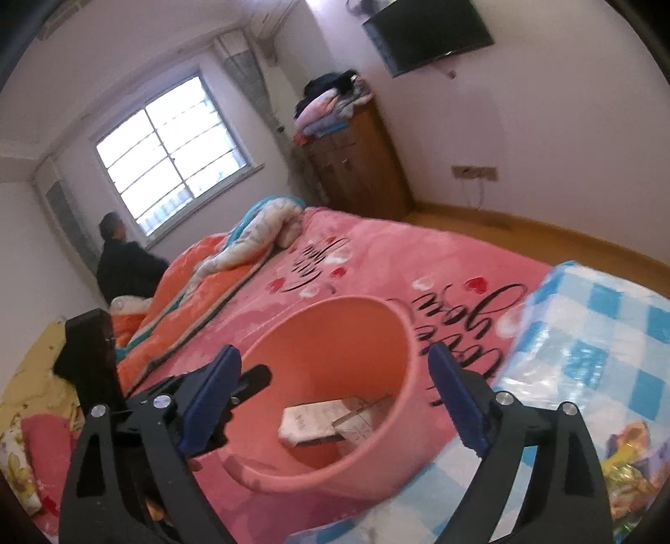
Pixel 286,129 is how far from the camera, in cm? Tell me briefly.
The estimated depth of pixel 286,129 from the camera is 230.9 centimeters.
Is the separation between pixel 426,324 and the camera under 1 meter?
yes
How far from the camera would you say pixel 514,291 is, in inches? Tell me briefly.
Pixel 514,291 has a depth from the camera of 17.2 inches.
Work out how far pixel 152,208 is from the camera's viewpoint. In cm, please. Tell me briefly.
The distance from the camera to pixel 152,208 is 211.8 centimeters.
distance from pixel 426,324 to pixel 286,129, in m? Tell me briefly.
As the crow flies, pixel 426,324 to pixel 286,129 is 2.540 meters.
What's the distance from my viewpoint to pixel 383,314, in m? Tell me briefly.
In this image, the depth of pixel 383,314 is roughly 0.254 meters.
